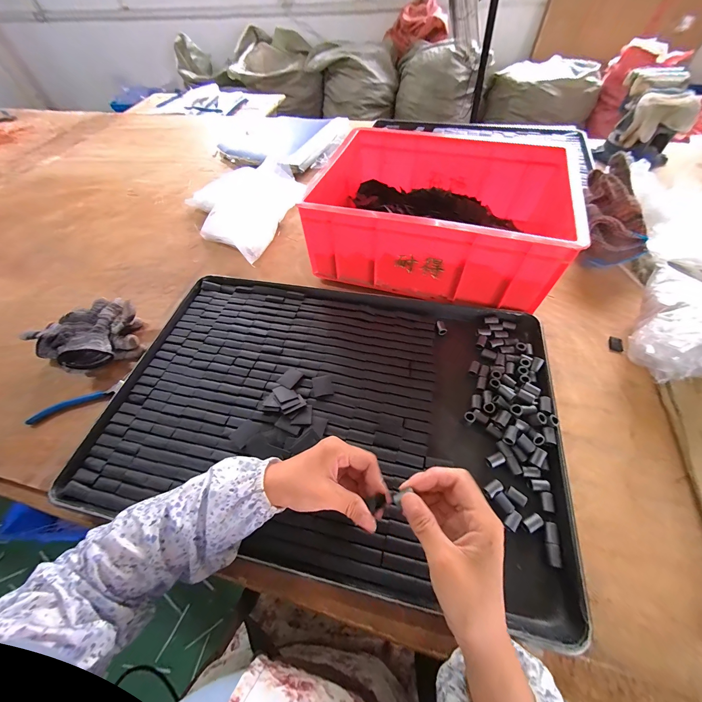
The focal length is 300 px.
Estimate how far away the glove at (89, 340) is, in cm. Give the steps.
Edges: (36, 356), (135, 311)
True span ≈ 18.0 cm
Apparent span = √((135 - 36)² + (356 - 311)²) = 109 px
Distance = focal length · true span / apparent span = 300 · 18.0 / 109 = 49.5 cm
